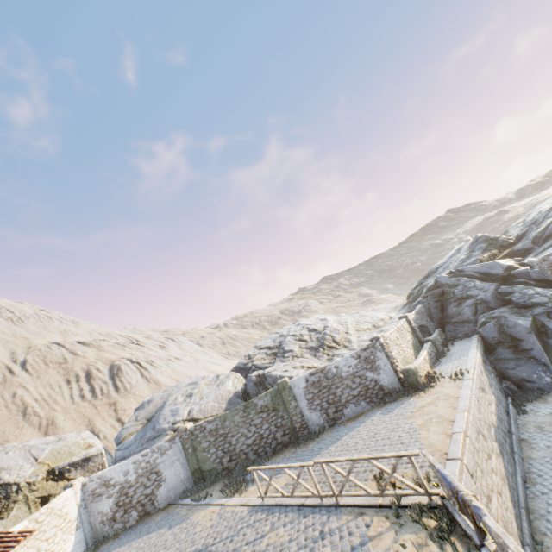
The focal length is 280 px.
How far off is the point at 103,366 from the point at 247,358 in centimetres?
3227

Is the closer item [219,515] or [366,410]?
[219,515]

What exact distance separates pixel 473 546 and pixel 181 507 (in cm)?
1333

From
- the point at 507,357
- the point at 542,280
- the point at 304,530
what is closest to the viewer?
the point at 304,530

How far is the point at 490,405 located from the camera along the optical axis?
1241 cm

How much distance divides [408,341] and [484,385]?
17.6 feet

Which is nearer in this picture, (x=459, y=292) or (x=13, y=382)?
(x=459, y=292)

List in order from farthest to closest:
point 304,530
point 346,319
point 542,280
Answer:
point 346,319 > point 542,280 > point 304,530

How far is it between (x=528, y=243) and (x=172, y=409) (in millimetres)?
31265

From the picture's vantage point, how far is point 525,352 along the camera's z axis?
16203 millimetres

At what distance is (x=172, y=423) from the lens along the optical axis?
17406mm

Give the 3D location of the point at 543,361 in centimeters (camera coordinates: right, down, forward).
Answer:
(1500, 481, 1546)

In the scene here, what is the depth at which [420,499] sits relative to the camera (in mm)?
7020

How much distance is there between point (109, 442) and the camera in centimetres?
3036

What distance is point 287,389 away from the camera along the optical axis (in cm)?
1543

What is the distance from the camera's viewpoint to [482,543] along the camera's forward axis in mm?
5176

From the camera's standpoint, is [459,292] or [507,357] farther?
[459,292]

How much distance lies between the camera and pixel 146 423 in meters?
20.4

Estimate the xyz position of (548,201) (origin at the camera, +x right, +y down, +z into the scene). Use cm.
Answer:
(2759, -756, 2798)

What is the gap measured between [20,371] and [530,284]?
6220 cm

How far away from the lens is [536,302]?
1684cm

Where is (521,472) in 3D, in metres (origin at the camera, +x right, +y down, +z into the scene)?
(9.40, 7.52, 10.58)

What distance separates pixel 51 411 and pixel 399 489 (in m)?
43.1
